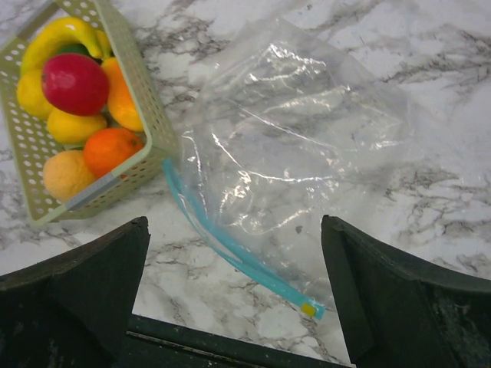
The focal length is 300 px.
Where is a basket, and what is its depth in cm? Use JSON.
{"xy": [33, 146], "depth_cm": 44.1}
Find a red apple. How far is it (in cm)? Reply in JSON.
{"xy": [75, 82], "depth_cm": 35.3}
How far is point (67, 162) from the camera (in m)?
0.390
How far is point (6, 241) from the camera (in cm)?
52.1
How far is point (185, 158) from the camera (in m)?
0.412
